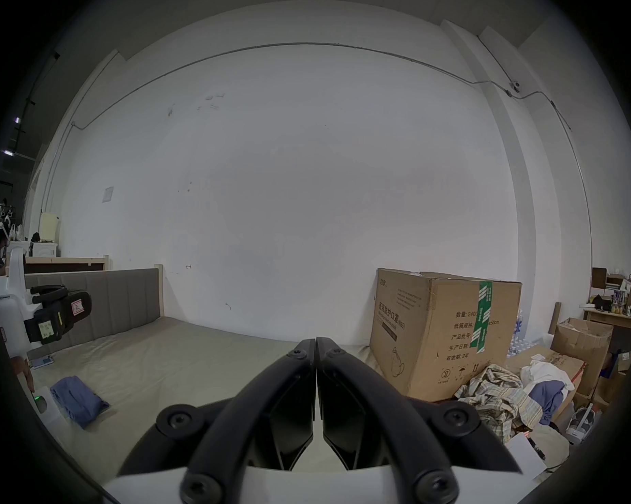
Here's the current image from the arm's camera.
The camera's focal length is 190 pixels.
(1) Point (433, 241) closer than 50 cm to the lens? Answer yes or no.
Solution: no
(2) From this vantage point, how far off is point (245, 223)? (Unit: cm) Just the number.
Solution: 117.2
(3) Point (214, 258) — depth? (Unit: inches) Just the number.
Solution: 46.1
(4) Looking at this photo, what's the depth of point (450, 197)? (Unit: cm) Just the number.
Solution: 112.7
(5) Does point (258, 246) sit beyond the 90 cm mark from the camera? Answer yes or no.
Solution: yes
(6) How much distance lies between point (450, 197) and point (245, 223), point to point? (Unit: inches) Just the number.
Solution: 55.7
